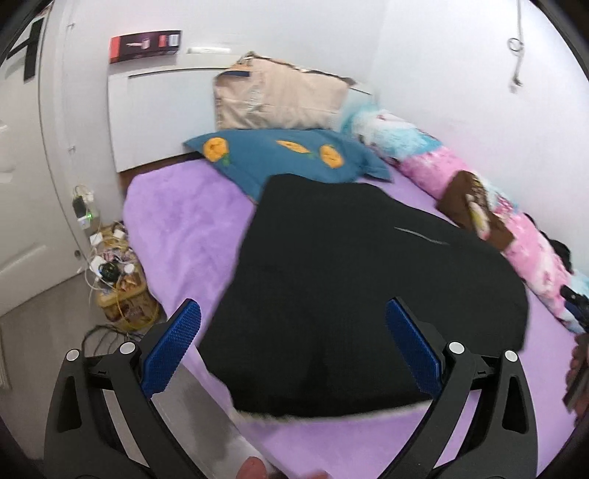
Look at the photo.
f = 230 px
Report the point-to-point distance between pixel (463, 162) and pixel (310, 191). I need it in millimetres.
1102
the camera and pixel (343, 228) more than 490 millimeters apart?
Nope
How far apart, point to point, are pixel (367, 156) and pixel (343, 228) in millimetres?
644
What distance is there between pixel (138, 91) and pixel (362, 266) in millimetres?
759
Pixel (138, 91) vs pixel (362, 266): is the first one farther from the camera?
Yep
